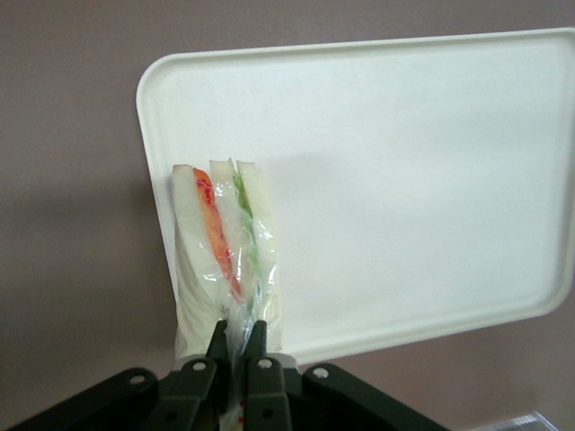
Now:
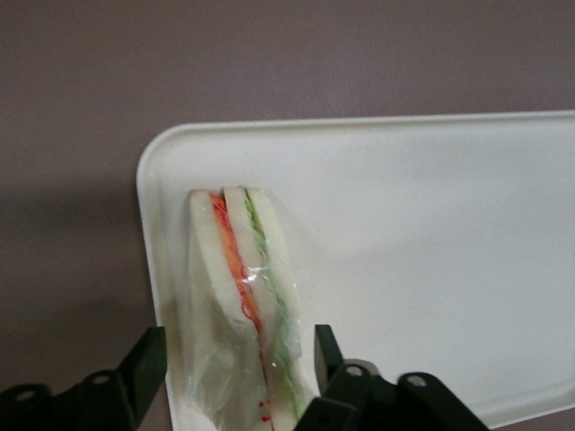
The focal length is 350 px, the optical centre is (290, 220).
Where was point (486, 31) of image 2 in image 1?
out of view
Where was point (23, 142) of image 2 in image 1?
[42, 75]
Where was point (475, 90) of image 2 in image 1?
[437, 14]
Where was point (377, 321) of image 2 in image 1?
[352, 231]
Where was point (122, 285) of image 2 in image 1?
[130, 197]
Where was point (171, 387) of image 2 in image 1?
[175, 283]
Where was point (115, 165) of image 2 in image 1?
[117, 93]
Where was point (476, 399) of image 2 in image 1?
[448, 305]
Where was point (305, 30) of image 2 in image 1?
out of view
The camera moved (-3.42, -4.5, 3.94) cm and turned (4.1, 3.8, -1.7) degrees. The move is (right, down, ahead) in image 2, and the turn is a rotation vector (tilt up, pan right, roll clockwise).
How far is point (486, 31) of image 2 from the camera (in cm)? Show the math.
Match in image 1: out of view, so can't triangulate
Depth by eye ~ 25.0 cm
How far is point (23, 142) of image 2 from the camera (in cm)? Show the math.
Match in image 1: (42, 75)
Lens distortion: small
With the camera's turn undone = (42, 75) rotated by (-4.1, -3.8, 1.7) degrees = (17, 89)
Disparity in y = 89 - 142 = -53 px
Pixels from centre = 89 - 220 = -131 px
Depth = (focal length * move down - pixels from centre * move ahead) / disparity = (350 * (-4.5) - (-131) * 3.94) / (-53) = (-1575 - (-516.14)) / (-53) = -1058.86 / (-53) = 20.0 cm
